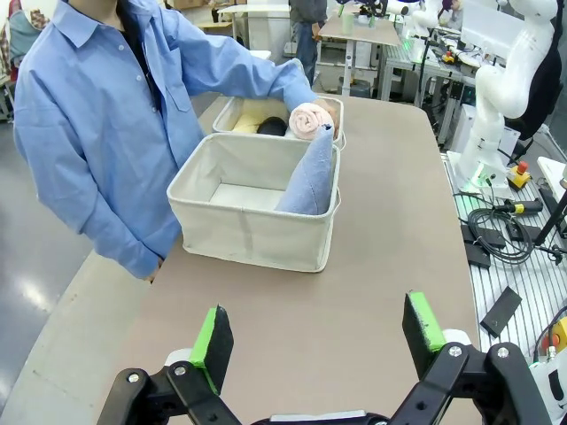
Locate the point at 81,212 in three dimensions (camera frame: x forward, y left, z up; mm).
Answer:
(565, 407, 8)

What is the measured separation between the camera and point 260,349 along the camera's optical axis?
469 millimetres

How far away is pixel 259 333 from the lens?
0.489 meters

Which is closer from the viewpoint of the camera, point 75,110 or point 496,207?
point 75,110

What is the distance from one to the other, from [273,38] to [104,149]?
3.916m

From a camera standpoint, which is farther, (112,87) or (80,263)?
(80,263)

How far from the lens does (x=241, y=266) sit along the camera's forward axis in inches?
22.95

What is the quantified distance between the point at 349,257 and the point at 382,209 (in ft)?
0.534

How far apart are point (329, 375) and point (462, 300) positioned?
11.45 inches

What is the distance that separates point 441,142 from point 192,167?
2.570 m

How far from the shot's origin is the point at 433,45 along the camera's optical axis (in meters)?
2.501

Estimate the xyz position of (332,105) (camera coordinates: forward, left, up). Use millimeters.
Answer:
(790, -130, 287)

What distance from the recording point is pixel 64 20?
41.3 cm

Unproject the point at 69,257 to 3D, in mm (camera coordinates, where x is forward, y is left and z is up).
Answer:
(1705, 1342, -255)

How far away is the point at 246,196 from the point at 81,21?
0.514 m

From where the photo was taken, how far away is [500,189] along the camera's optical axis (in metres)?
0.932

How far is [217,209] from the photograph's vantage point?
501 mm

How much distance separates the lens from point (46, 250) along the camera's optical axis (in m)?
1.742

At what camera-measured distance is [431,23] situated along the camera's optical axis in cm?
186.5

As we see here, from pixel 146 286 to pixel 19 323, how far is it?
893 mm

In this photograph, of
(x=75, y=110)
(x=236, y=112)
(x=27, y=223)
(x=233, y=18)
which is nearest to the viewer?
(x=75, y=110)

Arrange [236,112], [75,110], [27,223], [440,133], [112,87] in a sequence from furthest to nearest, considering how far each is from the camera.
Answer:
[440,133]
[27,223]
[236,112]
[112,87]
[75,110]

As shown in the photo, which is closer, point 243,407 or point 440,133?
point 243,407
